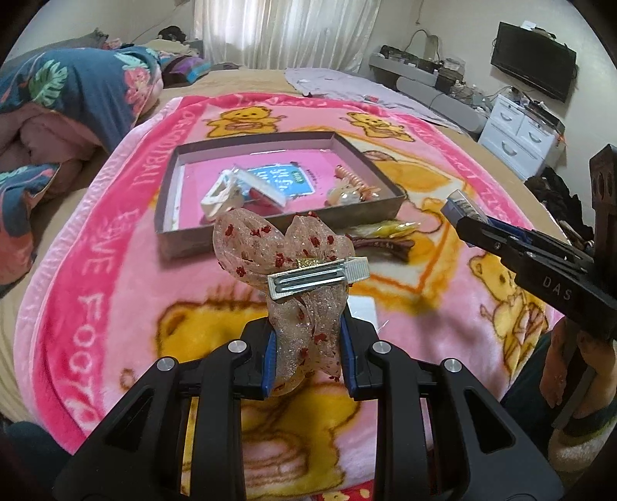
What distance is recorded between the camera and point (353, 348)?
0.261ft

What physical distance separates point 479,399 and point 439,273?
0.238 meters

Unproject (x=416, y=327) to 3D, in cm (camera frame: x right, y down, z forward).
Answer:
(10.5, 7.9, 20.3)

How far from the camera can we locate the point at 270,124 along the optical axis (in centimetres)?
50.9

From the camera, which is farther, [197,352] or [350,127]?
[350,127]

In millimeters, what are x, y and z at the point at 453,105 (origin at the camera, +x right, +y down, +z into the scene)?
(1205, -1163, 1443)

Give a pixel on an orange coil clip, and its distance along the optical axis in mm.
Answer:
(353,181), 338 mm

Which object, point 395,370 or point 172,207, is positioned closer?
point 395,370

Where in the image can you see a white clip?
(218, 195)

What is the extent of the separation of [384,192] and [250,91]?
79.9 centimetres

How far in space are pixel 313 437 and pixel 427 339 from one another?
0.452 feet

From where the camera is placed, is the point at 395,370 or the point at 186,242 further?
the point at 186,242

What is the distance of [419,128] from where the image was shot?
0.690m

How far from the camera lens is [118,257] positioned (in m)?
0.216

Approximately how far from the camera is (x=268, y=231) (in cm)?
11.0

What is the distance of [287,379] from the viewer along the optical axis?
3.92 inches

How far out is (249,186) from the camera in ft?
0.882

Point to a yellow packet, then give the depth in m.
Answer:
(384, 228), 0.260 m

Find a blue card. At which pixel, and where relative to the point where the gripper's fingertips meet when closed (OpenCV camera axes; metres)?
[280,179], offset (-0.041, -0.133, 0.213)

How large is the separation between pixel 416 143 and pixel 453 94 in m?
1.837

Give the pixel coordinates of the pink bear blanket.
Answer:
[96,270]

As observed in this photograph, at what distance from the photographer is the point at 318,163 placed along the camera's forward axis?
397 mm

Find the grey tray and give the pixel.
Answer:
(283, 225)
